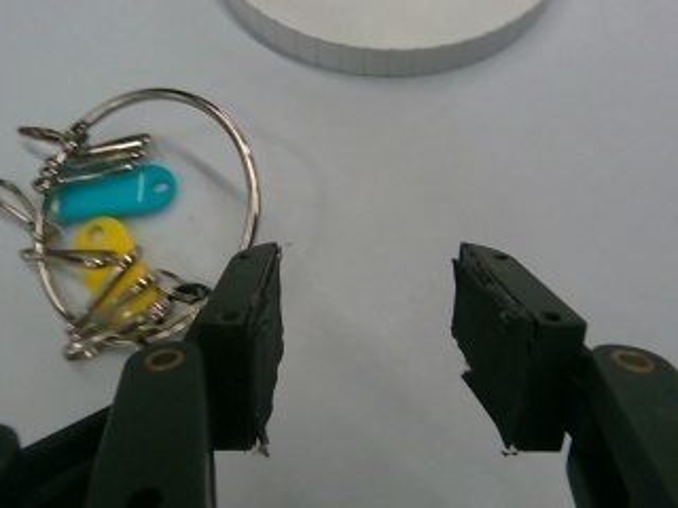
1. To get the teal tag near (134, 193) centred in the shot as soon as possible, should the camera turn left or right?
left
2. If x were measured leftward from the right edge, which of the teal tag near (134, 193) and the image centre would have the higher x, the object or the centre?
the object
